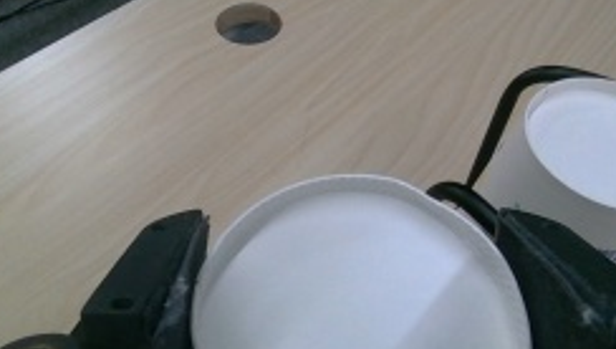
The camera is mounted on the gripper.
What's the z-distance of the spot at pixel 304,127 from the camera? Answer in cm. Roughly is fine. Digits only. 36
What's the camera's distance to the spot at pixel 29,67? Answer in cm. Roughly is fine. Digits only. 38
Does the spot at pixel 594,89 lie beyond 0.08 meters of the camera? Yep
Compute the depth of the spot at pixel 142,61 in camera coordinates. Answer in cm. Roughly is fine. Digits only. 39
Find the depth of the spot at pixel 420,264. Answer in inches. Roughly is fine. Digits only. 3
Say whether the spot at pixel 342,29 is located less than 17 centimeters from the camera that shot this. Nope
